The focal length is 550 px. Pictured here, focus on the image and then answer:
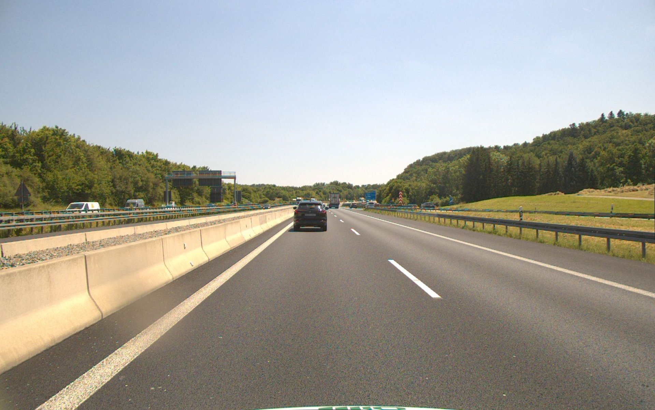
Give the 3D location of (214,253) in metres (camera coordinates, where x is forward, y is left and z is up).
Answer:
(14.91, 3.19, -1.33)

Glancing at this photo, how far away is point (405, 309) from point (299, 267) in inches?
211

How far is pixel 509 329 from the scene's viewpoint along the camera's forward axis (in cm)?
668

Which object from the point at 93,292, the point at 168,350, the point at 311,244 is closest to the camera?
the point at 168,350

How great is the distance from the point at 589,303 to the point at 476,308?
76.8 inches

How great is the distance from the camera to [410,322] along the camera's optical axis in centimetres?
704

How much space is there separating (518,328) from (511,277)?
4950 millimetres

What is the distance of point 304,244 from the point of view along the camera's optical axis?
19.6m

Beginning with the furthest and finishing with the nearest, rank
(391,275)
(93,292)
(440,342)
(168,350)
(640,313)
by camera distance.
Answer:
(391,275) > (640,313) > (93,292) > (440,342) > (168,350)

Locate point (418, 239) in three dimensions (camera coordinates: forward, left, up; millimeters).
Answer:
(22897, -3545, -1509)

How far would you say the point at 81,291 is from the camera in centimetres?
686

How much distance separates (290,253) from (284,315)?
9.30m

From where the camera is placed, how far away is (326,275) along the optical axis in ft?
37.4

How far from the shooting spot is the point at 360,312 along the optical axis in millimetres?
7730

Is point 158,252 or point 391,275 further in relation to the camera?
point 391,275

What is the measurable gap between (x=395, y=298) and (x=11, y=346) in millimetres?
5489

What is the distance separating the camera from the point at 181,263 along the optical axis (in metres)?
11.5

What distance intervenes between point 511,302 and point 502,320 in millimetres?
1407

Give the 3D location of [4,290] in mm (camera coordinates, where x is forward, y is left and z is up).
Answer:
(5232, 3118, -800)

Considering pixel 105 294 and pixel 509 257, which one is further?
pixel 509 257

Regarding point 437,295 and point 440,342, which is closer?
point 440,342

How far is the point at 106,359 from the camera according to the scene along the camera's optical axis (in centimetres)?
529

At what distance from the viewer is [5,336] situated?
16.6 feet
